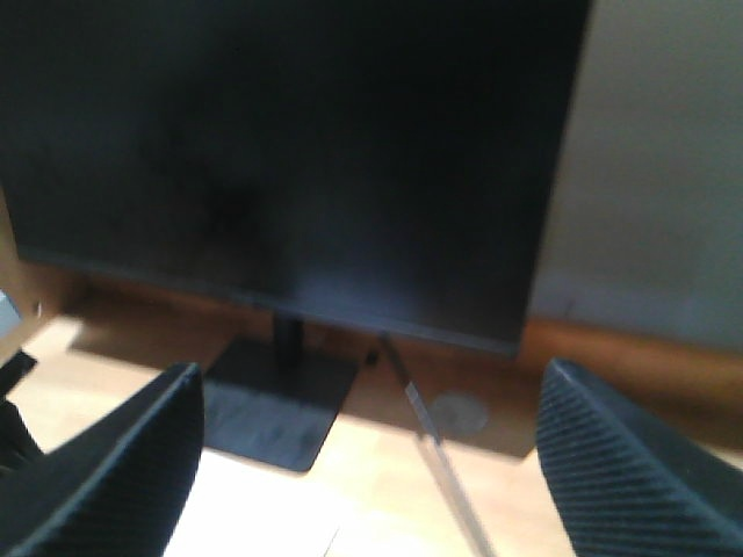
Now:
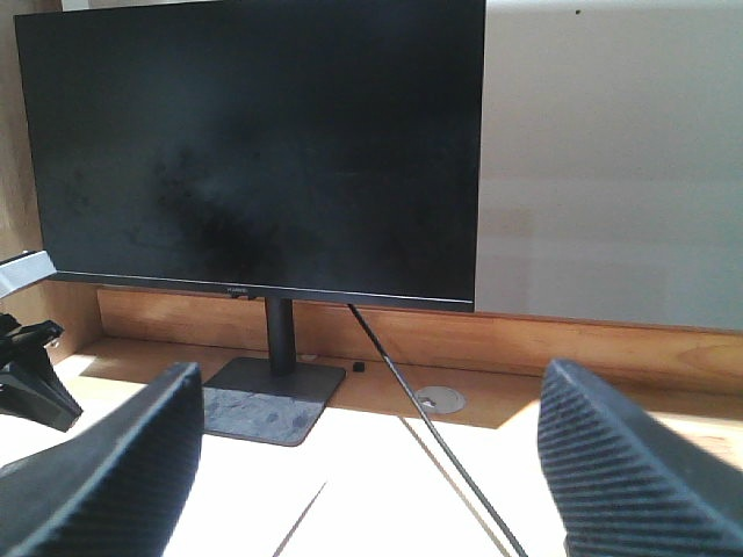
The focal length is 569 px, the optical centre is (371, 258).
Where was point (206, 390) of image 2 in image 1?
[205, 386]
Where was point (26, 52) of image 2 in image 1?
out of view
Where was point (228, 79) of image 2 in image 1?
[230, 51]
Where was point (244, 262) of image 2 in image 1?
[249, 271]
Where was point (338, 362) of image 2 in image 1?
[350, 348]
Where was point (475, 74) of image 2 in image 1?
[561, 82]
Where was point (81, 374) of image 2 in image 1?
[68, 345]
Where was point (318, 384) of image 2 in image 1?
[328, 385]
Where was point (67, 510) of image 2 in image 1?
on the gripper
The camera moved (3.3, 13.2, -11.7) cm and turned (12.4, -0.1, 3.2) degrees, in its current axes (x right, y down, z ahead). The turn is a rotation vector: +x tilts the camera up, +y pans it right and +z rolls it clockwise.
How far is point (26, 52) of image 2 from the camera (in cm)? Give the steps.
Match in image 1: out of view, so can't triangulate
Depth by eye: about 66.7 cm
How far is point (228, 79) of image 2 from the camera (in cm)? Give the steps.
Match in image 1: (230, 51)
Lens distortion: small
Without the rotation = (230, 51) rotated by (-12.4, 0.1, -3.2) degrees = (231, 190)
Shift in y = 190 - 79 = 111 px
Pixels from centre = 190 - 258 = -68 px
Depth = (focal length * move down - pixels from centre * move ahead) / shift = (569 * 13.2 - (-68) * (-11.7)) / 111 = (7510.8 - 795.6) / 111 = 6715.2 / 111 = 60.5 cm
